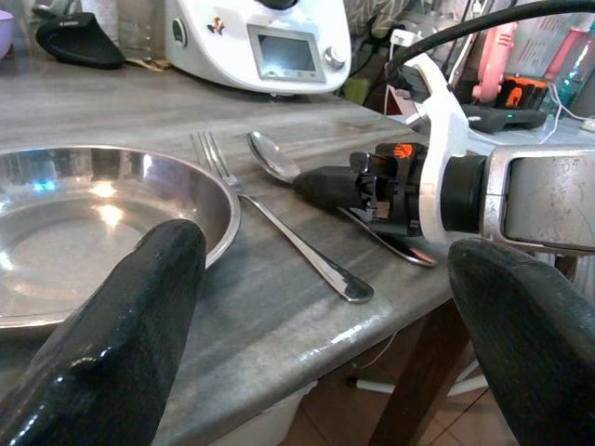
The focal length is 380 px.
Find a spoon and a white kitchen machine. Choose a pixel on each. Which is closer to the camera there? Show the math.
Spoon: at (277, 164), depth ≈ 29.7 cm
White kitchen machine: at (275, 46), depth ≈ 52.4 cm
Depths: 29.7 < 52.4
Closer to the camera: spoon
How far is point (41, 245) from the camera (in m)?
0.187
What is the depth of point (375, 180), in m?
0.231
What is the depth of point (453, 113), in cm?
20.6
